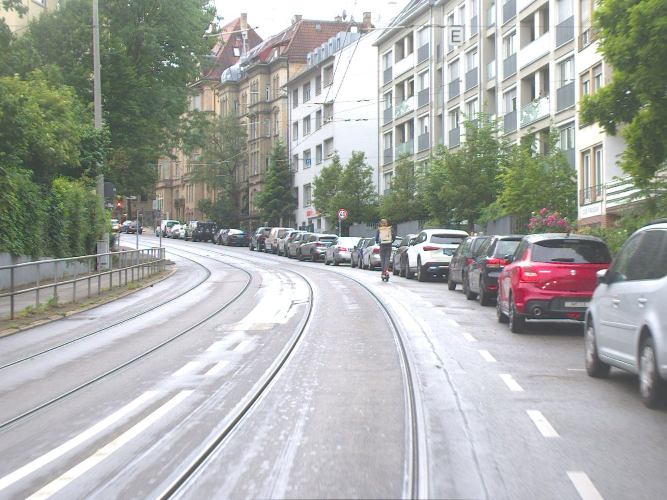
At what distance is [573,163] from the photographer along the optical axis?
57.2m

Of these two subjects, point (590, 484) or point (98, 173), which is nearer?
point (590, 484)

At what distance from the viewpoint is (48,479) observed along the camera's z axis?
29.0 feet

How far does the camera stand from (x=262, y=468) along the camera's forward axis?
914 centimetres

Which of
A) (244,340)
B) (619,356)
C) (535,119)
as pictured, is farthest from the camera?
(535,119)

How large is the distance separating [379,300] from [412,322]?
7.18 m

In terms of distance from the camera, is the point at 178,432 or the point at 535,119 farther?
the point at 535,119

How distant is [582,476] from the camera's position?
9.03m

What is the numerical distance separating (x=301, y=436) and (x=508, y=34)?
66.7 m

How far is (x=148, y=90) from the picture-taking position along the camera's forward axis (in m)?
77.2

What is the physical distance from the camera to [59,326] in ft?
76.1

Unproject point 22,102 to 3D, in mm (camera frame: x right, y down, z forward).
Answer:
(-7372, -3479, 33978)

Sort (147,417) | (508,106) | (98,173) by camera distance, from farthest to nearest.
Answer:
(508,106), (98,173), (147,417)

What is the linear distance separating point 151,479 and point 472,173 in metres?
55.3

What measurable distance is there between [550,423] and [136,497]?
4.15 m

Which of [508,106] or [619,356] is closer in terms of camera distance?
[619,356]

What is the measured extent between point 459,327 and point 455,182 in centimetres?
4413

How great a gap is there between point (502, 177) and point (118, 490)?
188 feet

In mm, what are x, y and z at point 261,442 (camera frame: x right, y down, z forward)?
(-519, 1368, 10246)

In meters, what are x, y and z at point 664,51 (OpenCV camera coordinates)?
(4.81, -2.87, 20.70)

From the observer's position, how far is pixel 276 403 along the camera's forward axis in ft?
41.5

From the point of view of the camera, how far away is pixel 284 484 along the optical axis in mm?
8621

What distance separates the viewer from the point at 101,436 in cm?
1074
